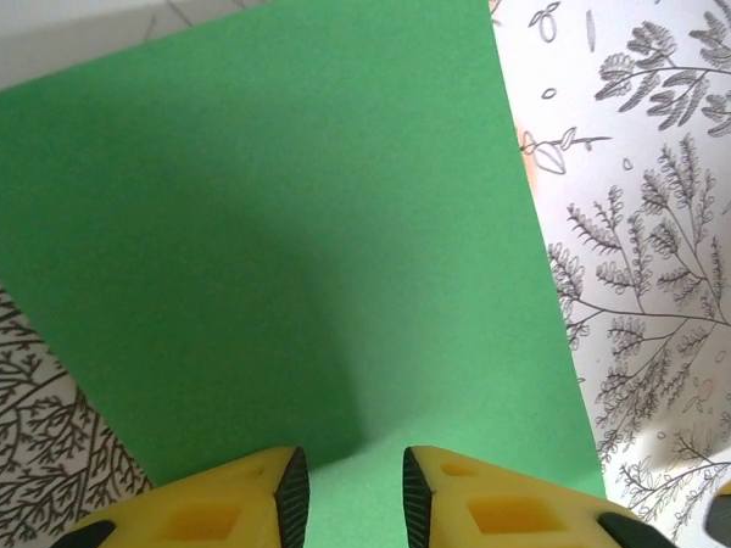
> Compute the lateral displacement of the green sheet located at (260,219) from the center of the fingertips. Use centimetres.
Left 1.6 centimeters.
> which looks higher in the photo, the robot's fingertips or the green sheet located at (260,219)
The green sheet located at (260,219).
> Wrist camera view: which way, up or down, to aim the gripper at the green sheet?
Up.
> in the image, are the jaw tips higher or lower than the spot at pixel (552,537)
Higher.
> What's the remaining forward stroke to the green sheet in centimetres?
0.8 centimeters.
